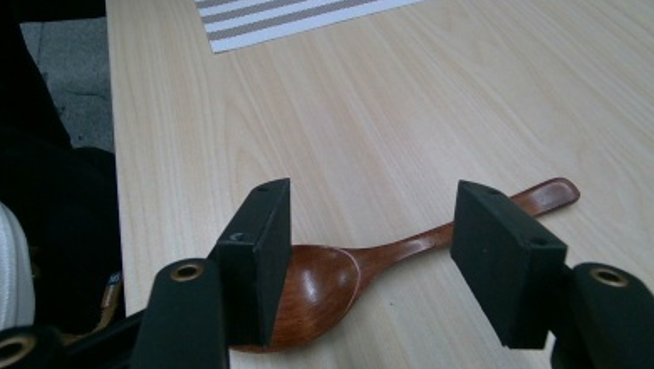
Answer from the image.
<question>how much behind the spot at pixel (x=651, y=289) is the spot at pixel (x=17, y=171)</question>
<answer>~11.5 centimeters</answer>
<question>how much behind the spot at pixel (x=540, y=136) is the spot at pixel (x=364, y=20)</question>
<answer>~6.6 centimeters</answer>
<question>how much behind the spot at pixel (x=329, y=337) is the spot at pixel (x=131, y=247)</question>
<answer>~2.6 centimeters</answer>
